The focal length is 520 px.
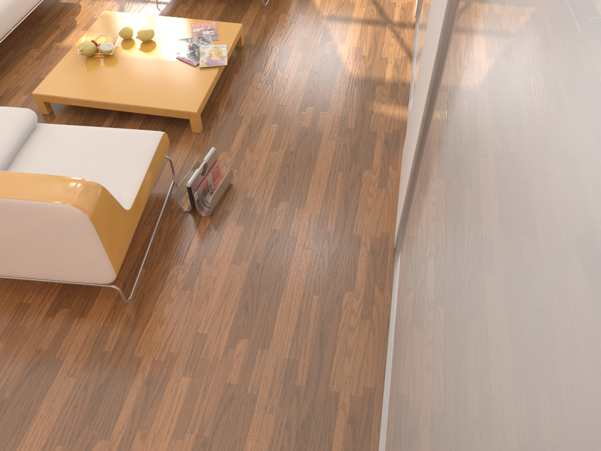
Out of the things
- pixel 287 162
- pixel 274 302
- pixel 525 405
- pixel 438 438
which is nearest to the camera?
pixel 525 405

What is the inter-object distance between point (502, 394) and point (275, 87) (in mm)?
2986

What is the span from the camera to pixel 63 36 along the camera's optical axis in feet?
12.2

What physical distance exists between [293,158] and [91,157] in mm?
1047

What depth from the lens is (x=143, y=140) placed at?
2.44 metres

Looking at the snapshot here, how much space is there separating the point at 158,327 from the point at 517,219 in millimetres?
1860

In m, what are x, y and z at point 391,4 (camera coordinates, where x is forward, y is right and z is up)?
(4.03, 0.70, 1.71)

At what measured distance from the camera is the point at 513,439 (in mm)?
497

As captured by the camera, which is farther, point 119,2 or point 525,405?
point 119,2

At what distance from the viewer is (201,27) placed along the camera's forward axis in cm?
350

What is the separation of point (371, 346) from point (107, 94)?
208 centimetres

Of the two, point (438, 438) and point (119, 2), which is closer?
point (438, 438)

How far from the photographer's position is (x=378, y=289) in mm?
2314

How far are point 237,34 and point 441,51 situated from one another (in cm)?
216

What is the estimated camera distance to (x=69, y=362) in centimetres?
209

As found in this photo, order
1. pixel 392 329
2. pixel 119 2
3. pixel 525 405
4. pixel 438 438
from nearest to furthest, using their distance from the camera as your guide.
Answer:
pixel 525 405 < pixel 438 438 < pixel 392 329 < pixel 119 2

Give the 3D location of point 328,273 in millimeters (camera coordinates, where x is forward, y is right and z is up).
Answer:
(2371, 130, -218)

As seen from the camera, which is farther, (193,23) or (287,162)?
(193,23)

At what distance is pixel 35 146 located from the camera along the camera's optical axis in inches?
94.7

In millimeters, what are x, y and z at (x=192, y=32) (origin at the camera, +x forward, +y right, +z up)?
(3459, -716, 1281)

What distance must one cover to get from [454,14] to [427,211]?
57cm

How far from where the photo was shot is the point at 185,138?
299 cm

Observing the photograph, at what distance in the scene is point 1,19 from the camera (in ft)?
11.0
